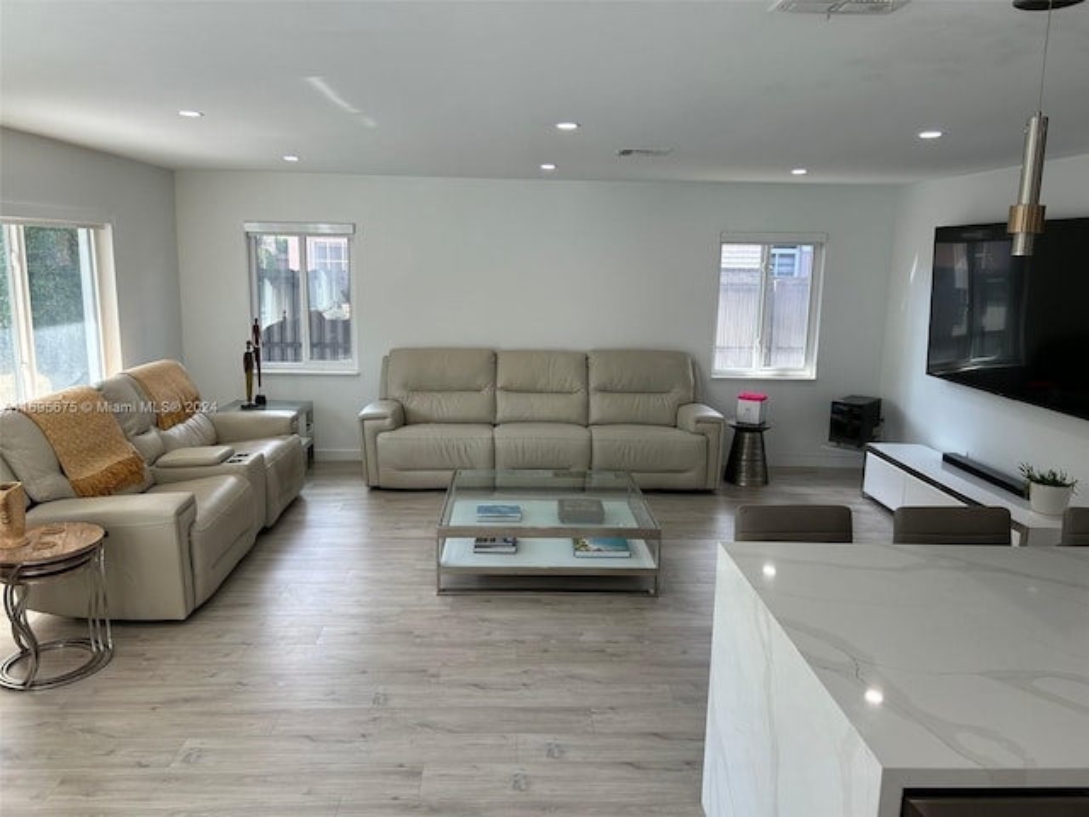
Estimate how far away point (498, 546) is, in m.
4.344
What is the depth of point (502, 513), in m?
4.387
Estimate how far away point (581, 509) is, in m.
4.453
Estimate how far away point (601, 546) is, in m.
4.320
